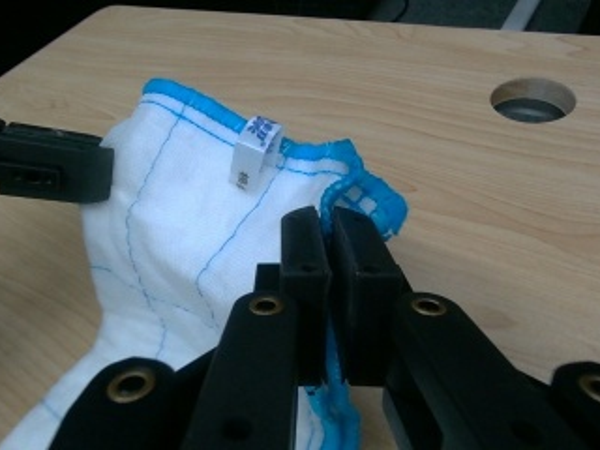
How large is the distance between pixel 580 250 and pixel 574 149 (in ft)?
0.244

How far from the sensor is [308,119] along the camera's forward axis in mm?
309

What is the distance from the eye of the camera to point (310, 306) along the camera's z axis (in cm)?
7.6

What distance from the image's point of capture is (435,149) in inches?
10.47

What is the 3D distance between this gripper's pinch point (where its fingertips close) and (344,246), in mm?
26

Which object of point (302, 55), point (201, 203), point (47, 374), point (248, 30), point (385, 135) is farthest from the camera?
point (248, 30)

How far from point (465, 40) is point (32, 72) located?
1.542 ft

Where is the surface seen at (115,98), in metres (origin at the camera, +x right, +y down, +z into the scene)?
(-0.179, -0.123, 0.386)

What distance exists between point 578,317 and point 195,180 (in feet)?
0.573

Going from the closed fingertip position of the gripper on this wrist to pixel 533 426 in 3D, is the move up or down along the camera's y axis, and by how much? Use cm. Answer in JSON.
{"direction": "down", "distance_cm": 1.7}

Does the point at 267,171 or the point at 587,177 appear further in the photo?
the point at 587,177

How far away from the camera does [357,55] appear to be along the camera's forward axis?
1.161ft

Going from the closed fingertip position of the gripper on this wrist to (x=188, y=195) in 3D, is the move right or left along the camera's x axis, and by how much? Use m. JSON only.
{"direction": "left", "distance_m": 0.044}

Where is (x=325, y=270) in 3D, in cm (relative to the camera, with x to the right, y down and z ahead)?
(0.5, 0.9, 7.7)

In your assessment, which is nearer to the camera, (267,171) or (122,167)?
(267,171)

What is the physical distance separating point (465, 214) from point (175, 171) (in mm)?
160

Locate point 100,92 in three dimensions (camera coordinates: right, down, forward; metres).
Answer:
(-0.201, -0.133, 0.400)

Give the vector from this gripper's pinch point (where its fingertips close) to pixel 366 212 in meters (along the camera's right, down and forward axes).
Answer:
(0.014, -0.010, 0.002)

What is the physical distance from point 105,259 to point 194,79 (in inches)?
10.12

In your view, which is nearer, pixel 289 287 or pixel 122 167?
pixel 289 287

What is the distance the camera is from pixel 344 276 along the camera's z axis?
82 mm

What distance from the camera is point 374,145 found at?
27.8cm

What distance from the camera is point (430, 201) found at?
24.0 cm

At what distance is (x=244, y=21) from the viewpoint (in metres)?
0.439

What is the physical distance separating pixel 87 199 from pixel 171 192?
3.9cm

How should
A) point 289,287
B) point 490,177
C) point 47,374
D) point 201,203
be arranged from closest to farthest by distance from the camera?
point 289,287 < point 201,203 < point 47,374 < point 490,177

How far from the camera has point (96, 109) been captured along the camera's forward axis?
0.379m
